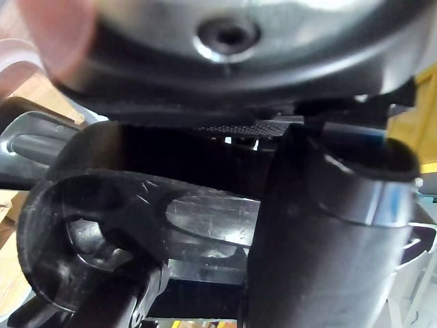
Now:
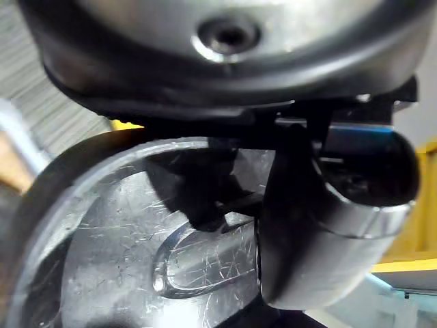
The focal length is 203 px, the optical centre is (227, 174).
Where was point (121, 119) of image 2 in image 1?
on the gripper
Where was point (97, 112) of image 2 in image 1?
on the gripper
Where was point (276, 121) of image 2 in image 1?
on the gripper
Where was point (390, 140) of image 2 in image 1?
on the gripper
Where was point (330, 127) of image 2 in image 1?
on the gripper
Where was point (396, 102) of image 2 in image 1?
on the gripper
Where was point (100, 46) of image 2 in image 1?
on the gripper
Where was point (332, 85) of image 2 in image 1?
on the gripper
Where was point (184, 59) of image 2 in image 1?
on the gripper
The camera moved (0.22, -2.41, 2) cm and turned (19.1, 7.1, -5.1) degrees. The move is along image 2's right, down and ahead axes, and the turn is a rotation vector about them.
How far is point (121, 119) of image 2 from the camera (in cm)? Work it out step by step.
Match in image 1: it moves with the camera, so can't triangulate
Depth by eye ~ 6.5 cm
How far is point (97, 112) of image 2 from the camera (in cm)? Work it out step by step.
Match in image 1: it moves with the camera, so can't triangulate
Depth by eye ~ 6.0 cm
